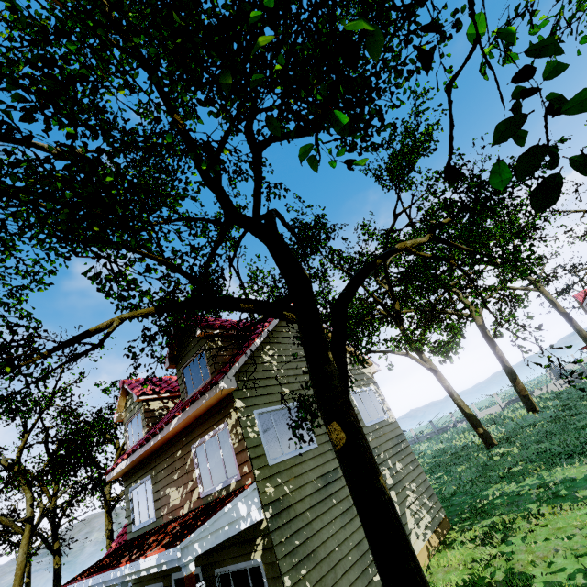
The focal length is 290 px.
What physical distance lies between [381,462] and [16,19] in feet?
53.4

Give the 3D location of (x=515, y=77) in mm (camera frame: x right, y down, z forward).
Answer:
(1287, -1255, 1705)

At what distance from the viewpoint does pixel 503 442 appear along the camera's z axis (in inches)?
795

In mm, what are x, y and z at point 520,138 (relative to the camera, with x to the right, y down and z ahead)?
(1446, -991, 1870)

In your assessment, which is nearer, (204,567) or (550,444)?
(204,567)

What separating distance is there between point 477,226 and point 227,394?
8.15 m

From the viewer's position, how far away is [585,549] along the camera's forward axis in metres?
6.58

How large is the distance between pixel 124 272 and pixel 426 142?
19.1m

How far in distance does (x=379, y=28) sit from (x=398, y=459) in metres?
12.7

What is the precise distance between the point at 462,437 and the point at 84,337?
1319 inches

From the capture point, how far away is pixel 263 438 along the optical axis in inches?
306

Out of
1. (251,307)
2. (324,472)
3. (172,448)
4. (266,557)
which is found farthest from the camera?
(172,448)

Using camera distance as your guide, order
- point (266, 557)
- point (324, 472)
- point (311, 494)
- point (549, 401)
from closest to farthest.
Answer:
point (266, 557)
point (311, 494)
point (324, 472)
point (549, 401)

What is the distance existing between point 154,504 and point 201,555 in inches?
117

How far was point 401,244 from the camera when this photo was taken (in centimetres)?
572

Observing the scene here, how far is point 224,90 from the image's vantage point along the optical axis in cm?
216

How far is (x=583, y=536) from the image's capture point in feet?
22.8

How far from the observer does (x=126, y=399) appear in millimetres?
12688

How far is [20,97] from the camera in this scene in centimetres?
239

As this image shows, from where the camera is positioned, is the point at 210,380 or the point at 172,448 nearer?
the point at 210,380

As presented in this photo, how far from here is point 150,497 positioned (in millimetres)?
10242

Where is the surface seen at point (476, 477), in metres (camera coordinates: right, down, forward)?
(9.48, 9.53, 15.20)

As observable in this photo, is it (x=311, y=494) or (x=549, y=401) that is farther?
(x=549, y=401)
